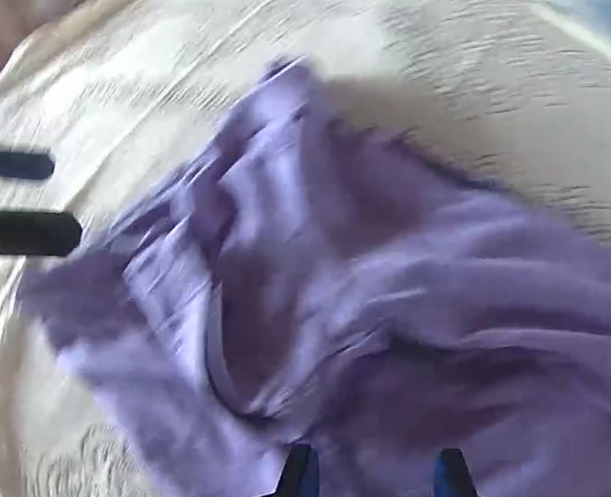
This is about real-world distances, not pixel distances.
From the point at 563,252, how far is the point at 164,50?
402 mm

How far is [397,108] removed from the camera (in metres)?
0.284

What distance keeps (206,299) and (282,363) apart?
1.89 inches

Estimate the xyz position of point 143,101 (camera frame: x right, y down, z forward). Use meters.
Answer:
(-0.139, -0.128, 0.381)

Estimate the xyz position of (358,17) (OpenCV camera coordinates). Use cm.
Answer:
(3.7, -19.3, 36.3)

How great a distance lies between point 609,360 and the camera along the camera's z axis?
152 mm

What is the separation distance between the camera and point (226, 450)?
0.603 feet

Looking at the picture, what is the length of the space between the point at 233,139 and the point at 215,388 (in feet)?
0.482

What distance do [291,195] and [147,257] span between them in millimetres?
86

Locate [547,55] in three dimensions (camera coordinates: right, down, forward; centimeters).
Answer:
(15.9, -14.1, 28.3)

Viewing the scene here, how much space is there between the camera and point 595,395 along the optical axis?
154 millimetres

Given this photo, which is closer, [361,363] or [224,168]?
[361,363]

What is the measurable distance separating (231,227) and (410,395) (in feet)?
0.407

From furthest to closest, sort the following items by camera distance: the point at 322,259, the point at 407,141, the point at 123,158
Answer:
the point at 123,158, the point at 407,141, the point at 322,259

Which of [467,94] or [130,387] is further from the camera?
[467,94]

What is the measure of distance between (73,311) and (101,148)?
168mm

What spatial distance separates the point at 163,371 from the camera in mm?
213

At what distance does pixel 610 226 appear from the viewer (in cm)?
19.9

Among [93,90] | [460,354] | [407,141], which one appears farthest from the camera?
[93,90]

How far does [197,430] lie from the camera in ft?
0.633

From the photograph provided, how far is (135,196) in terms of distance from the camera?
1.011ft

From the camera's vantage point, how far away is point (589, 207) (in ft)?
0.685

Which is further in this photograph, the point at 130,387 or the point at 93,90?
the point at 93,90
